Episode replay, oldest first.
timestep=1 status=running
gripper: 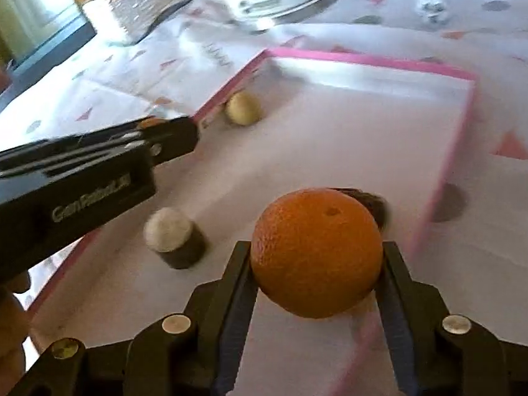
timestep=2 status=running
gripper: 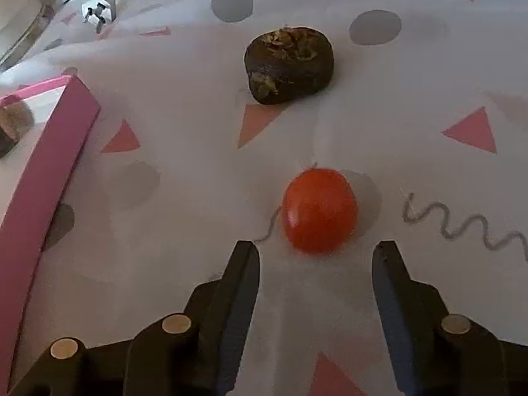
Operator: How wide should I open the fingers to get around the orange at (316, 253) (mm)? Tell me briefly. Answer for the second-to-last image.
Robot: 36 mm, roughly.
